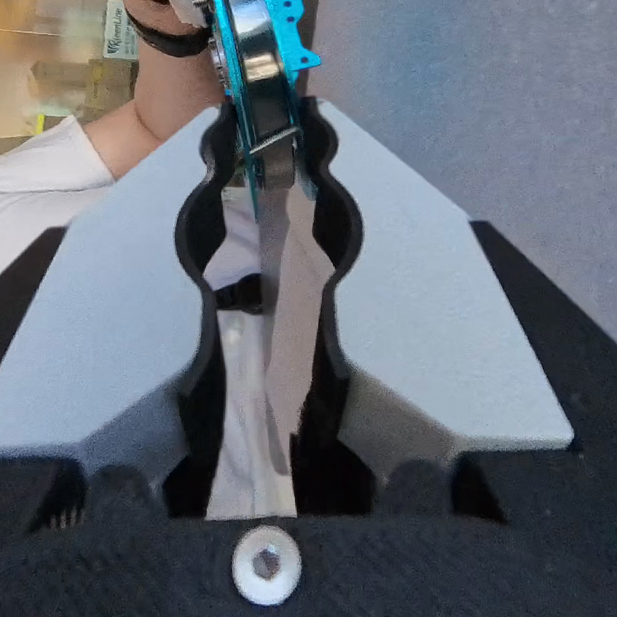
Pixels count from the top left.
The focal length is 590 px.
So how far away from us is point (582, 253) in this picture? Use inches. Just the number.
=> 4.8
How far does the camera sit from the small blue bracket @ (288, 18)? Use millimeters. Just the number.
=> 130
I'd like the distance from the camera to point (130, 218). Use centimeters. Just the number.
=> 9.4
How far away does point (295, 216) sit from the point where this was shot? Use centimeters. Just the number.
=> 32.4
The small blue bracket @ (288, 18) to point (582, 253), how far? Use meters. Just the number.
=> 0.084
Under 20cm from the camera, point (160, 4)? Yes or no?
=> No.
